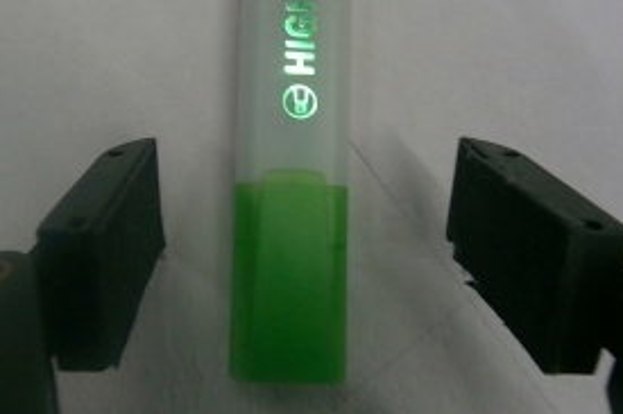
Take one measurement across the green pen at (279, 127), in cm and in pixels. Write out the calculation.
Physical size ≈ 2.3 cm
Endpoints: (235, 127), (346, 129)
Apparent size = √((346 − 235)² + (129 − 127)²) = 111 px
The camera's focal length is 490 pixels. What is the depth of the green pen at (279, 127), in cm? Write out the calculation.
Depth = focal length × physical size ÷ apparent size = 490 × 2.3 ÷ 111 = 10.2 cm
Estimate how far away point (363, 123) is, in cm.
11.7
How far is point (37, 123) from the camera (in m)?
0.12
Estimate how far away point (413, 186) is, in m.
0.12
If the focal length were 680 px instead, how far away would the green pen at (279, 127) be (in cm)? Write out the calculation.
Depth = focal length × physical size ÷ apparent size = 680 × 2.3 ÷ 111 = 14.1 cm
